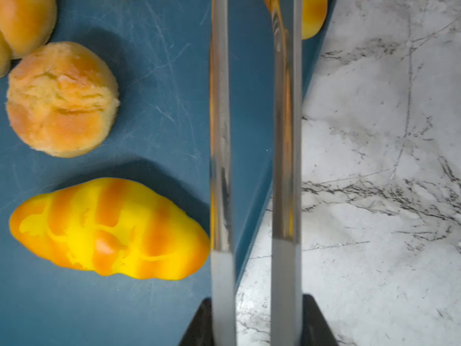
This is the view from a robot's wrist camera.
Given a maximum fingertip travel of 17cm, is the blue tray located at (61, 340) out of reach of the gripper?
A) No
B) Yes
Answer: B
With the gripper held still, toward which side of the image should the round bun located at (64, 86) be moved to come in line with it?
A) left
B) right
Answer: B
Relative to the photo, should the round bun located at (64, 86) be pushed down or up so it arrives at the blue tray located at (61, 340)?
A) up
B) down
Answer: B
